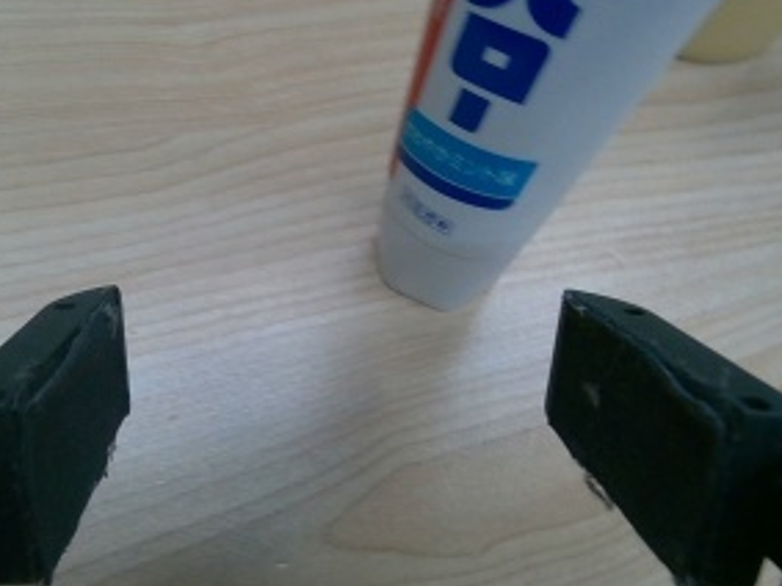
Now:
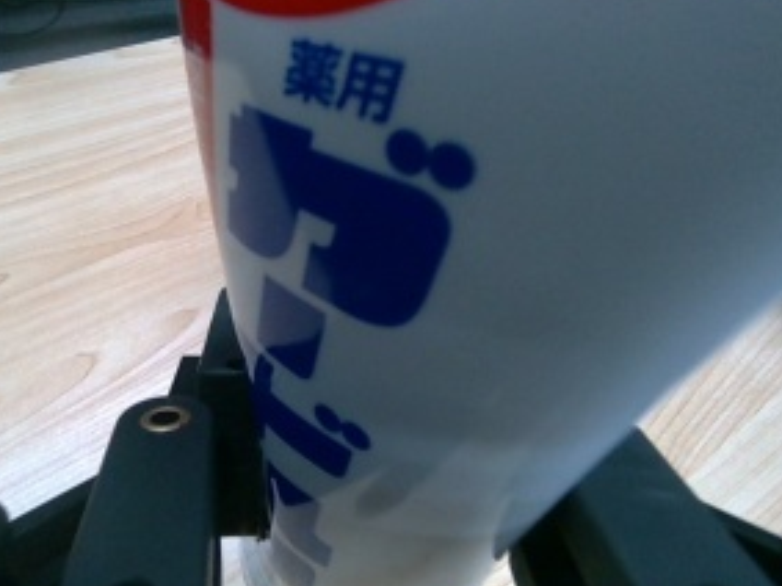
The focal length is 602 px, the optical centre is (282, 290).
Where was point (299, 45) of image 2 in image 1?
moved
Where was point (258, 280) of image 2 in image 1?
moved
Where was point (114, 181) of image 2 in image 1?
out of view
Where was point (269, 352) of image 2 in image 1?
on the gripper
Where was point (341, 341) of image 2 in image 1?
moved
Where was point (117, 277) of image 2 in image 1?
out of view
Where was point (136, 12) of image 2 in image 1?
out of view
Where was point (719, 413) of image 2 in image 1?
out of view
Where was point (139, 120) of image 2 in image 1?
out of view
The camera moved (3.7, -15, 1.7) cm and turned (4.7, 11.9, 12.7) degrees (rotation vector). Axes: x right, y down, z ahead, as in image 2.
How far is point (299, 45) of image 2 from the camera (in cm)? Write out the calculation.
In image 1: it moved, so can't triangulate
Estimated depth ≈ 4.3 cm
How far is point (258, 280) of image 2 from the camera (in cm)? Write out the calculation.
In image 1: it moved, so can't triangulate
Estimated depth ≈ 5.9 cm
